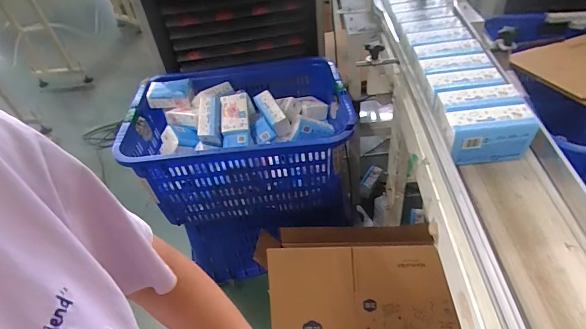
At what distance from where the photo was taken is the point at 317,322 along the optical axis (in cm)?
108.8

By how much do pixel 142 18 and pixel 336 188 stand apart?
0.963 metres

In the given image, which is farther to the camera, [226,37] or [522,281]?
[226,37]

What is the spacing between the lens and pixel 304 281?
42.31 inches

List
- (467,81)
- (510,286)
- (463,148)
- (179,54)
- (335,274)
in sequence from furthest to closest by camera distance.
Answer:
(179,54) → (335,274) → (467,81) → (463,148) → (510,286)

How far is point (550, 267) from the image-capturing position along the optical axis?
516 mm

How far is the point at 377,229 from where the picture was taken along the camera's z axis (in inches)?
47.33

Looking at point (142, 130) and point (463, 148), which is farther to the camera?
point (142, 130)

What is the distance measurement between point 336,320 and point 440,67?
76.9 cm

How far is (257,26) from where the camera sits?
47.71 inches

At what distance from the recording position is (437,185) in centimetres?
64.7

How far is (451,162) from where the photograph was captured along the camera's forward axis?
2.052 ft

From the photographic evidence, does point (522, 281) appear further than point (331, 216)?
No

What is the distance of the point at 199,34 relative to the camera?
123.3cm

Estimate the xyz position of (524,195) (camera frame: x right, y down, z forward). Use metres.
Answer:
(0.381, 0.052, 0.601)

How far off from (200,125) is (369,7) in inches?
25.10

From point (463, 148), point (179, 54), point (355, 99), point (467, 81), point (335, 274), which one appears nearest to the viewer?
point (463, 148)

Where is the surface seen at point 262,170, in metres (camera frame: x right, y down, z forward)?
(-0.092, 0.018, 1.084)

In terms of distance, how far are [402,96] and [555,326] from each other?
1.661 feet

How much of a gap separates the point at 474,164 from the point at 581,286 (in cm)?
23.7

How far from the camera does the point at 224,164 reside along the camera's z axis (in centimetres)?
105.0

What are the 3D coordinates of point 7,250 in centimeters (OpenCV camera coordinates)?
(-14.7, 4.4, 18.8)

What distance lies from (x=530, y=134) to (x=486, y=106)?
0.082 meters
